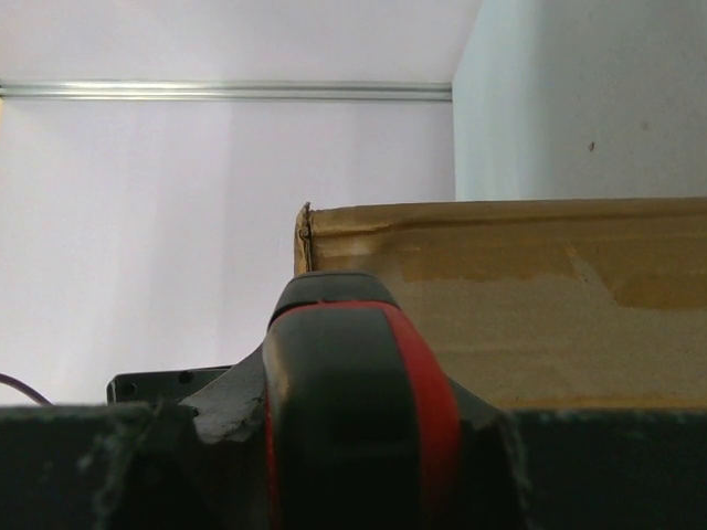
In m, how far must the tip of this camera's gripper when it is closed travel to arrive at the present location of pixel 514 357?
0.095

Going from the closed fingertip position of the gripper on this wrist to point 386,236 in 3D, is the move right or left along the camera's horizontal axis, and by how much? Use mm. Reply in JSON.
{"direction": "right", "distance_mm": 21}

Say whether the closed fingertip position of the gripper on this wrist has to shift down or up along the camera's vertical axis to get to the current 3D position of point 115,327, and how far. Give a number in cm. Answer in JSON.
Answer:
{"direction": "down", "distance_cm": 10.1}

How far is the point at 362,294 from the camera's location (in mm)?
103

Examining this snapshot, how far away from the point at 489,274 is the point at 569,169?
0.879 feet

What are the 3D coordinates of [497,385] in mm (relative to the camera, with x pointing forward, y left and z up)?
(201, -60, -51)

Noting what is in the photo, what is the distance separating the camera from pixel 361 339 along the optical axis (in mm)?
76

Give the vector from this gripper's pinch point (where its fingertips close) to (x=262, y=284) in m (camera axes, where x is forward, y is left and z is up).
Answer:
(0.759, 0.169, -0.019)

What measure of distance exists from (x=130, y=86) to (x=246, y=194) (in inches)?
13.01

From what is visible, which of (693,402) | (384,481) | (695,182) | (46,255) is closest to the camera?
(384,481)

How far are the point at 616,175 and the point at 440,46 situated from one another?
58.3cm

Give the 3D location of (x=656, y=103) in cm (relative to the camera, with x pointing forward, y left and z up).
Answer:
(30.7, -19.4, 10.3)

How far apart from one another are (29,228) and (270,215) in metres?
0.480

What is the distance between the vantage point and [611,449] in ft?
0.109

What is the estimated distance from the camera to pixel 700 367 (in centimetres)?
20.3

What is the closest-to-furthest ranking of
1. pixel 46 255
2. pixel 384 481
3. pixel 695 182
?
1. pixel 384 481
2. pixel 695 182
3. pixel 46 255

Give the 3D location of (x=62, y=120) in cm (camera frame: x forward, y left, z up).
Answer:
(95.1, 59.9, 29.7)

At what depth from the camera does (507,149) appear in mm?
602

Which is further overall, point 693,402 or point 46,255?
point 46,255

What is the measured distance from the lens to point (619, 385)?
201 millimetres

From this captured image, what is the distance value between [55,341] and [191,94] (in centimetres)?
55.3

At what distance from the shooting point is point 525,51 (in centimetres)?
54.7

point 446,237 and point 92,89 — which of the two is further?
point 92,89

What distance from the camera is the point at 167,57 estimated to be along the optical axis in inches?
34.39

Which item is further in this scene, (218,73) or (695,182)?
(218,73)

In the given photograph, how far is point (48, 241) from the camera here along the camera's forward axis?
911 mm

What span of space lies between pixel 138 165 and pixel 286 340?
0.986 metres
